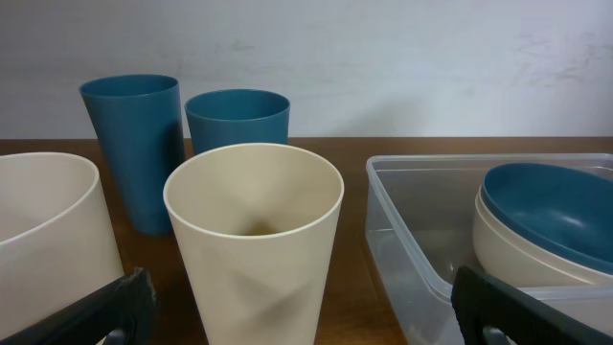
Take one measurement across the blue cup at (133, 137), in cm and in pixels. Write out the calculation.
Physical span ≈ 18.1 cm
Edge pixels: (128, 75), (141, 232)
Span in pixels = √((141 - 128)² + (232 - 75)²) = 158 px
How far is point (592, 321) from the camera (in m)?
0.216
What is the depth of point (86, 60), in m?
0.536
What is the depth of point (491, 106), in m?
0.670
